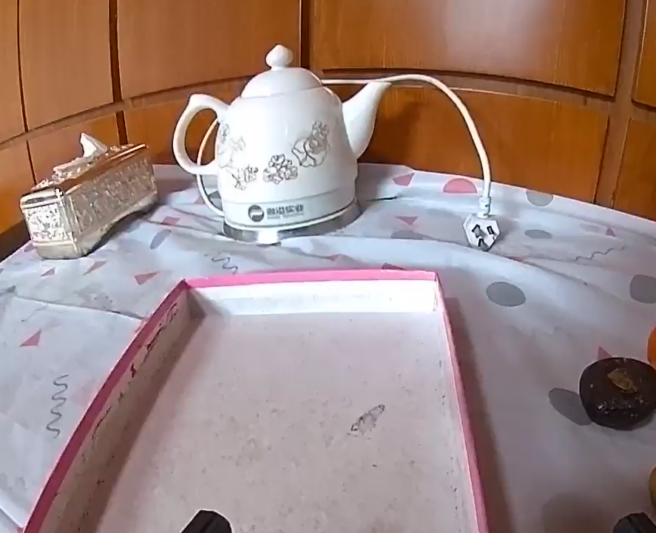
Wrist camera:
### Tell me the distance from the viewpoint to the surface at x=106, y=486. Tell me briefly.
That's 191 mm.

### Tell me the distance from the viewpoint to the surface at x=35, y=320. Tell me briefly.
That's 382 mm.

### Tell me the distance from the viewpoint to the surface at x=364, y=4. Tell me briefly.
That's 495 mm.

